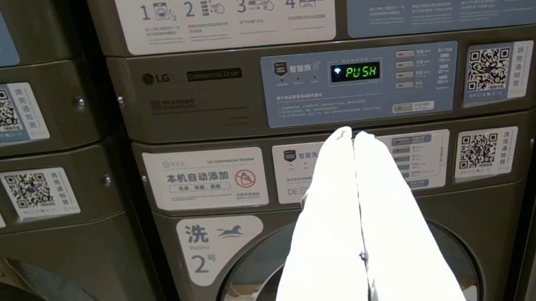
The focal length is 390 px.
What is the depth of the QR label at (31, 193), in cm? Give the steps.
True size ≈ 9.8 cm
Edges: (9, 196), (72, 189)
Size in pixels = √((72 − 9)² + (196 − 189)²) = 63 px
Depth = focal length × true size / size in pixels = 390 × 9.8 / 63 = 60.7 cm
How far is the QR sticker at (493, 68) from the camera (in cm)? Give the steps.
True size ≈ 6.5 cm
Edges: (467, 68), (509, 68)
Size in pixels = 509 − 467 = 42 px
Depth = focal length × true size / size in pixels = 390 × 6.5 / 42 = 60.4 cm
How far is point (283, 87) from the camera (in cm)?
55.9
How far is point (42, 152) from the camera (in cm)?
59.7
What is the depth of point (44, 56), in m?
0.544
